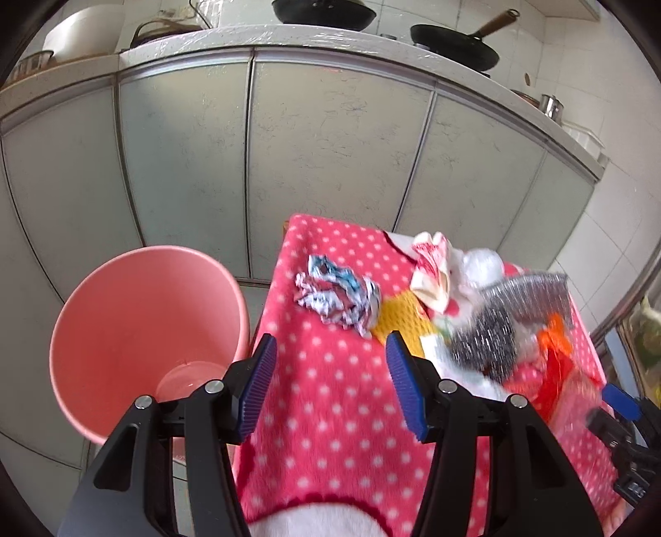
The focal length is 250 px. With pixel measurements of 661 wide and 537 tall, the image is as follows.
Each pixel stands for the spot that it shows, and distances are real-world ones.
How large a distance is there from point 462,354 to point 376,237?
0.176 meters

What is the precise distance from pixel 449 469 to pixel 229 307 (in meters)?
0.233

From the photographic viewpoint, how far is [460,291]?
0.836 feet

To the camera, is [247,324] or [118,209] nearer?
[247,324]

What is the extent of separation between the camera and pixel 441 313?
0.792 feet

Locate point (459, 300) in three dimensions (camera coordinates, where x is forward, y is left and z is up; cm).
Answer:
(25.6, -14.2, -3.2)

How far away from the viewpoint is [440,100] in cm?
42.5

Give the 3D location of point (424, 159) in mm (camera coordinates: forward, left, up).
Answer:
(527, -220, 263)

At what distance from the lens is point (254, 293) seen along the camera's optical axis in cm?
79.7

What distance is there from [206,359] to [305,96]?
52.9cm

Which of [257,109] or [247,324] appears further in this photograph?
[257,109]

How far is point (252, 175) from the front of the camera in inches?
21.61

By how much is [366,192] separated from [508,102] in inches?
17.39

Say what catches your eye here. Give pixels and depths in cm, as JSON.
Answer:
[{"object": "cloth", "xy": [331, 393], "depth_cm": 17.0}, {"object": "scourer", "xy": [483, 343], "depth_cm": 15.8}, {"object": "pink bin", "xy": [145, 331], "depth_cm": 27.5}, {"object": "crumpled wrapper", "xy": [337, 299], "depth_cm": 18.7}]

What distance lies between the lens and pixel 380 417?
0.162 metres

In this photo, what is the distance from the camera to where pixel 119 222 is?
51.3 centimetres

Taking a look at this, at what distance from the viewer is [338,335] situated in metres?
0.206

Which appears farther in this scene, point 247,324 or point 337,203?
point 337,203
